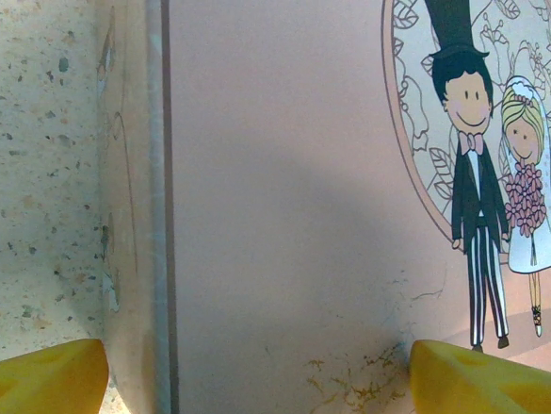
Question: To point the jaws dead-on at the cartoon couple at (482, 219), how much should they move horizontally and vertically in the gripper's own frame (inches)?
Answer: Right 2.8in / up 0.9in.

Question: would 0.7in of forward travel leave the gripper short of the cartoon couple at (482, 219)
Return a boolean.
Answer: True

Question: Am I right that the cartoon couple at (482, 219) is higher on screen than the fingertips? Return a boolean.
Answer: True.

